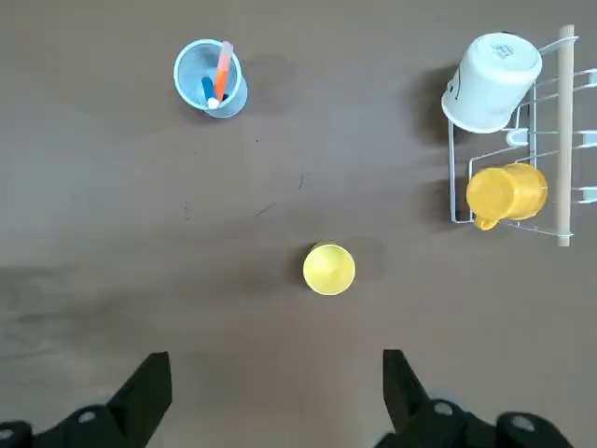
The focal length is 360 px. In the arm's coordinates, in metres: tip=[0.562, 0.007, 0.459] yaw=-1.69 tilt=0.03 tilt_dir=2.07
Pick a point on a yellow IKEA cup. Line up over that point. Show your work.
Yellow IKEA cup: pixel (328, 266)
Where the gripper would land: (301, 222)
Offset right in the image ~ 0.041 m
Offset up in the image ~ -0.057 m
Image right, in the arm's axes = (cos(yaw), sin(yaw)) = (cos(-1.69), sin(-1.69)) = (-0.119, -0.993)
Image up, in the arm's axes = (-sin(yaw), cos(yaw)) = (0.993, -0.119)
Move = offset right * image right + offset up * image up = 0.041 * (-0.119, -0.993) + (-0.057) * (0.993, -0.119) = (-0.061, -0.034) m
New position = tip + move = (0.562, 0.007) + (-0.061, -0.034) = (0.501, -0.027) m
Distance to move = sqrt((-0.061)**2 + (-0.034)**2) = 0.070 m
Lined up already (within 0.02 m)? 0.070 >= 0.02, so no
